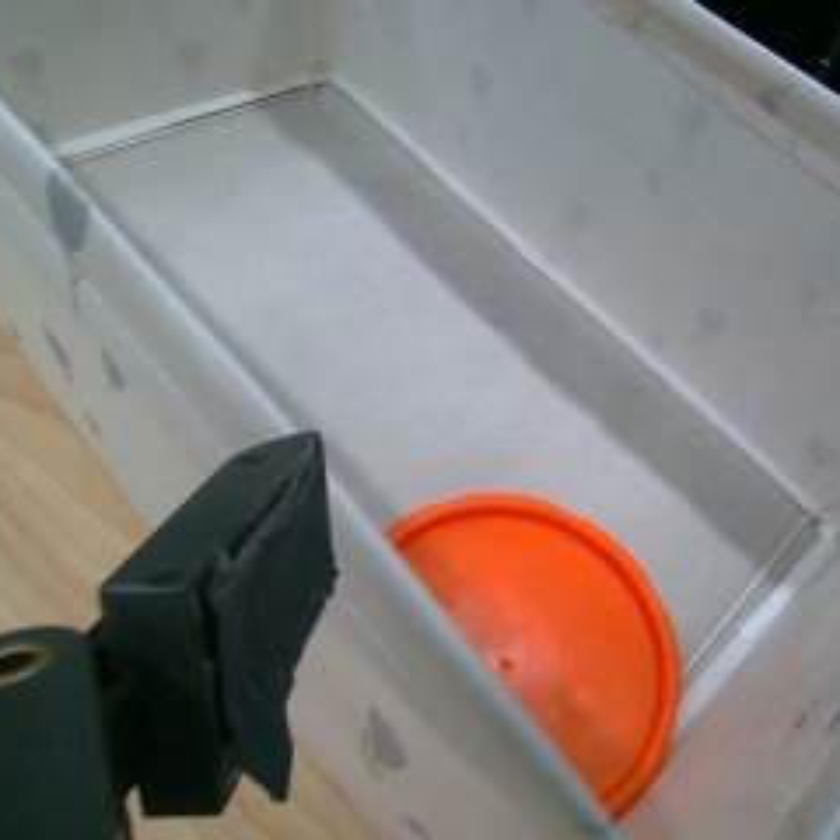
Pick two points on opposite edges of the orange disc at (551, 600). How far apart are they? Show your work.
True size ≈ 14.0 cm
Edge pixels: (469, 498), (668, 743)
Size in the image = sqrt((668 - 469)^2 + (743 - 498)^2) = 316 px
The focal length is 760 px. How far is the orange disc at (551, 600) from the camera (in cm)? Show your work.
Distance = focal length * true size / size in the image = 760 * 14.0 / 316 = 33.7 cm
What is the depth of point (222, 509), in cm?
7.7
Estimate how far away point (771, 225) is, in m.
0.362
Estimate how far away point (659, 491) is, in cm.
40.4
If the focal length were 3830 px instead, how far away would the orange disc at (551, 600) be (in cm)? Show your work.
Distance = focal length * true size / size in the image = 3830 * 14.0 / 316 = 169.7 cm
